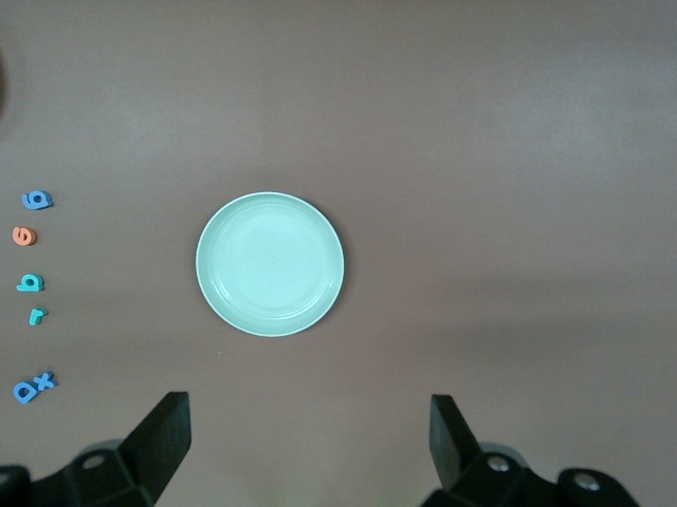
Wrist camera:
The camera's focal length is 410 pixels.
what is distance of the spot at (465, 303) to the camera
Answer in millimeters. 581 mm.
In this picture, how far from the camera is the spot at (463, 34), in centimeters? 52.3 cm.
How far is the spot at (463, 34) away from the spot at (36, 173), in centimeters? 60.3 cm.
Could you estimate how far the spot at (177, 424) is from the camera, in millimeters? 138 mm.
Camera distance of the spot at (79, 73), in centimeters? 53.5 cm.
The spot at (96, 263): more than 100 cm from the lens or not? Nope.
